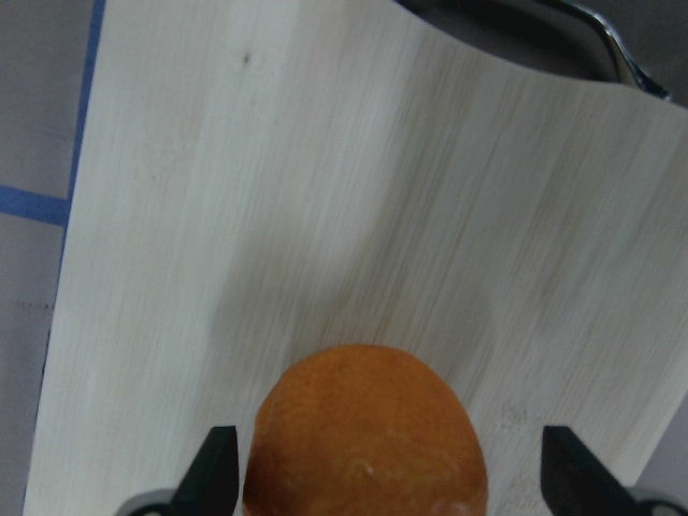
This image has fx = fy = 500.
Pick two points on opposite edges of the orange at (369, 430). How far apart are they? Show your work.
True size ≈ 6.3 cm
Edge pixels: (255, 430), (473, 430)
Apparent size = 473 - 255 = 218 px
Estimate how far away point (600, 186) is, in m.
0.172
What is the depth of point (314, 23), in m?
0.152
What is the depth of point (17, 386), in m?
0.193
